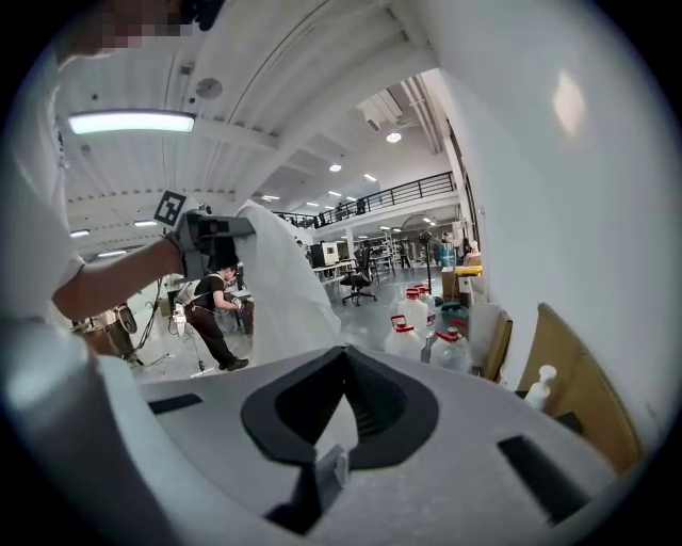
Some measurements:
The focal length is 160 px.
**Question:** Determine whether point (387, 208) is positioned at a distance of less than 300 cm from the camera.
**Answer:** no

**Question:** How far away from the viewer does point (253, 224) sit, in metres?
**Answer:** 0.236 m

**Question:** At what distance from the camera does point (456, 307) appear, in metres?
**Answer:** 1.821 m

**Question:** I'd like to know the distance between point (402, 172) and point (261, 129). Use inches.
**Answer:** 215.0 in

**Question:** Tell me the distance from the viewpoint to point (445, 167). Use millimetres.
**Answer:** 4477 mm

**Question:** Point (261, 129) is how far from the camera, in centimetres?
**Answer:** 146.2 cm

